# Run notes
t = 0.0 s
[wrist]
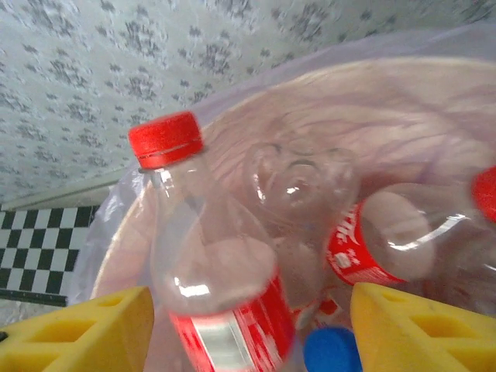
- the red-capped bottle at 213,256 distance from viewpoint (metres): 0.135
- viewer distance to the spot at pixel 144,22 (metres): 0.312
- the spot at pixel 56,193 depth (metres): 0.699
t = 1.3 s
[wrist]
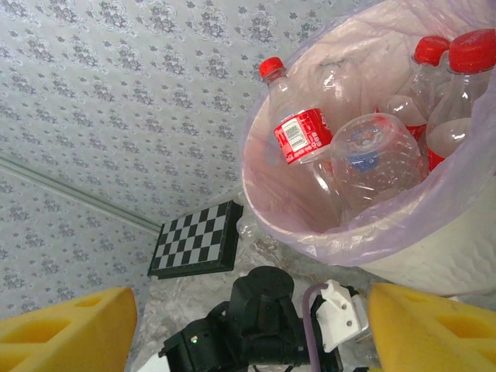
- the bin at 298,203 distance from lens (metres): 0.331
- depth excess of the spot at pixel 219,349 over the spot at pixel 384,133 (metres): 0.096
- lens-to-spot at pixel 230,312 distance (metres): 0.365
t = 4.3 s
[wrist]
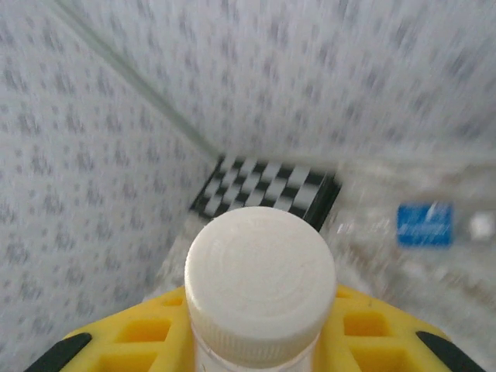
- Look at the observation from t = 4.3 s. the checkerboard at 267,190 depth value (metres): 0.666
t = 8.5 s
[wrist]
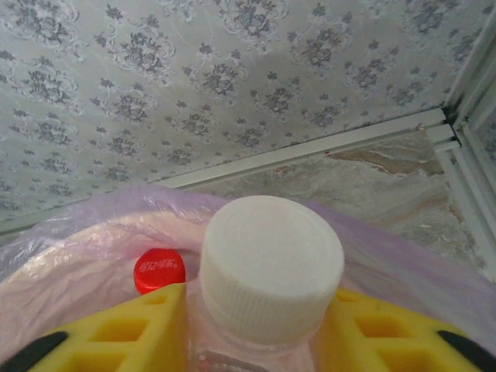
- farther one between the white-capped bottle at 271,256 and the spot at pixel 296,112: spot at pixel 296,112
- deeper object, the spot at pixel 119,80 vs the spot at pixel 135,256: spot at pixel 119,80
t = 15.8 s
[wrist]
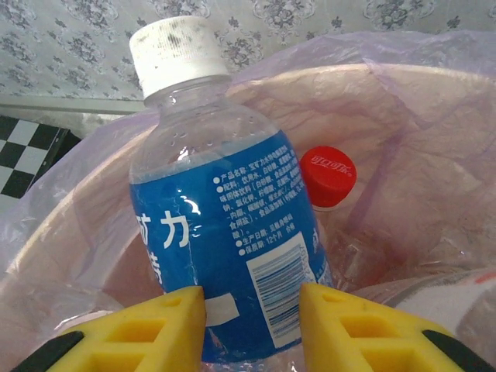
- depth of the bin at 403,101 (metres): 0.122
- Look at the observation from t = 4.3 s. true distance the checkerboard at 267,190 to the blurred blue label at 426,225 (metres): 0.325
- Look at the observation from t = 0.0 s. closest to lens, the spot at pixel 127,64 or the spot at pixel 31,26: spot at pixel 31,26
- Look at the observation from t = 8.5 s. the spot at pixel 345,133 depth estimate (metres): 0.469
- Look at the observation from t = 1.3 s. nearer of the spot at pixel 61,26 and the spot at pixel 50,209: spot at pixel 61,26
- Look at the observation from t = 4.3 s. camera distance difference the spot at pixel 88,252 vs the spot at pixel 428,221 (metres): 0.296
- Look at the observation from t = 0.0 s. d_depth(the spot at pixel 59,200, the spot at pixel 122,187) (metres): 0.516
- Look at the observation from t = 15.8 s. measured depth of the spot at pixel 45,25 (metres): 0.396
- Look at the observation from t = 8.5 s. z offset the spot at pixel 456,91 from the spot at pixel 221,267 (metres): 0.353
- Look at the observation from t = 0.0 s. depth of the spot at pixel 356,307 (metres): 0.090
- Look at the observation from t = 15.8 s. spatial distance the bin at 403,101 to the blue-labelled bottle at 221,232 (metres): 0.093
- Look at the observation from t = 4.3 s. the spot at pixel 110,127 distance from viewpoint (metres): 0.733
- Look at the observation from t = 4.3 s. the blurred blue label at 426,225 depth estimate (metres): 0.420
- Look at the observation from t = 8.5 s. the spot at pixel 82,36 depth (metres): 0.273
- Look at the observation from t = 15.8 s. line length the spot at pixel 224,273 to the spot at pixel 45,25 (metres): 0.470
